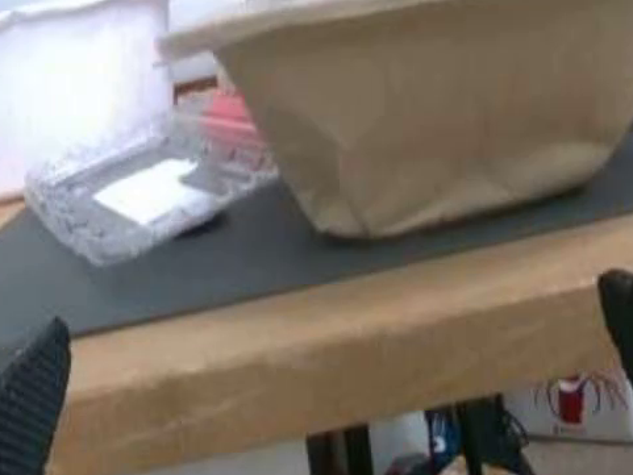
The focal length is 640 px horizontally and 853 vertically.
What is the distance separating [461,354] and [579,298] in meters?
0.033

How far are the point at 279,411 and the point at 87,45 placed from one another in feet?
1.043

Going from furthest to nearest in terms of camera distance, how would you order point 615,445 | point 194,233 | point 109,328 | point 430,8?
point 615,445, point 194,233, point 109,328, point 430,8

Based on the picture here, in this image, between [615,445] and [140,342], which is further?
[615,445]

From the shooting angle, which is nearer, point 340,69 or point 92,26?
point 340,69

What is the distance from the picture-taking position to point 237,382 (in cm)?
17.2

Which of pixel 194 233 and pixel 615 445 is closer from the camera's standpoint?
pixel 194 233

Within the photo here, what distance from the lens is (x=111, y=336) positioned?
19.8 cm

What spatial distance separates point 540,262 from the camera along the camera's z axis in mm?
187

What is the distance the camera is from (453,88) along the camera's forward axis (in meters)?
0.188

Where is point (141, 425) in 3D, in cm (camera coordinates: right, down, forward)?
(-4.8, 3.9, 17.2)

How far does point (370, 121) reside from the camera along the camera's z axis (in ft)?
0.629

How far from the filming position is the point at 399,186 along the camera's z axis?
20.8cm

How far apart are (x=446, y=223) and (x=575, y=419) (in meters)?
1.345

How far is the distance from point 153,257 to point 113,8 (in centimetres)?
22.3

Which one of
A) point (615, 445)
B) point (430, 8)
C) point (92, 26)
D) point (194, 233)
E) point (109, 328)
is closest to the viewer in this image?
point (430, 8)

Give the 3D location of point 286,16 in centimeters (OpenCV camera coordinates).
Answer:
(-0.8, -4.4, 17.0)

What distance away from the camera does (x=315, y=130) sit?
0.645ft

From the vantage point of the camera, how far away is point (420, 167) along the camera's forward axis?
0.204m

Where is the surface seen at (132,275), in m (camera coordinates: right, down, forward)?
(-0.070, 0.011, 0.239)

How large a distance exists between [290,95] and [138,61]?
0.989ft

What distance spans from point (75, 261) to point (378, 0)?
0.171 metres

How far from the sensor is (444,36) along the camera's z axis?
178 millimetres
